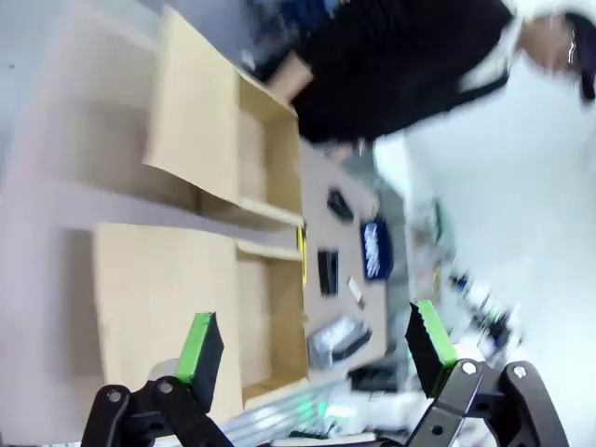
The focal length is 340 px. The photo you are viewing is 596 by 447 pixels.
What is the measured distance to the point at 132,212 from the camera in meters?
0.42

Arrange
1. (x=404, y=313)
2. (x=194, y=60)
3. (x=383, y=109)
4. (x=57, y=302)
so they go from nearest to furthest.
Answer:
(x=57, y=302), (x=194, y=60), (x=383, y=109), (x=404, y=313)

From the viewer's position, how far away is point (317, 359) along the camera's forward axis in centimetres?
71.4

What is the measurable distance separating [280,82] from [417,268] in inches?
64.83

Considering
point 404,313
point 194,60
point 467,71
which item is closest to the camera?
point 194,60

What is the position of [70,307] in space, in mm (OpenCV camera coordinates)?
(-265, 92, 324)

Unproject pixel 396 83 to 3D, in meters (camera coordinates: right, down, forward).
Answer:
(0.231, -0.341, 0.722)

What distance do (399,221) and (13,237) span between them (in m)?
1.94

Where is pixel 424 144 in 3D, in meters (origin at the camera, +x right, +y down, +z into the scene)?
(1.466, -0.971, 3.657)

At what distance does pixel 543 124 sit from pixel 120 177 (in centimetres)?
394.7

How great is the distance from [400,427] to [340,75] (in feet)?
3.30

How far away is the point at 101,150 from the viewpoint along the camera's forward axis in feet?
1.28

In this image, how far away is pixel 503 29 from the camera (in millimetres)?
572

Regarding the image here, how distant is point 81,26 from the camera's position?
0.36 m

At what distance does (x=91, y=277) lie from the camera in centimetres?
35.6

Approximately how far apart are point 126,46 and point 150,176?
0.721 ft

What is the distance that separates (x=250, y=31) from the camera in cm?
208.6

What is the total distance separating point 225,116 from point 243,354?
39.4cm

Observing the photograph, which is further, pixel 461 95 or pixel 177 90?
pixel 461 95

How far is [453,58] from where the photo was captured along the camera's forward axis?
63.6cm

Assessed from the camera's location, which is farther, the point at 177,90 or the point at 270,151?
the point at 270,151

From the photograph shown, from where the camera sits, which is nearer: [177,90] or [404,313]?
[177,90]

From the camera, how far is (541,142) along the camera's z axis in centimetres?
289.9
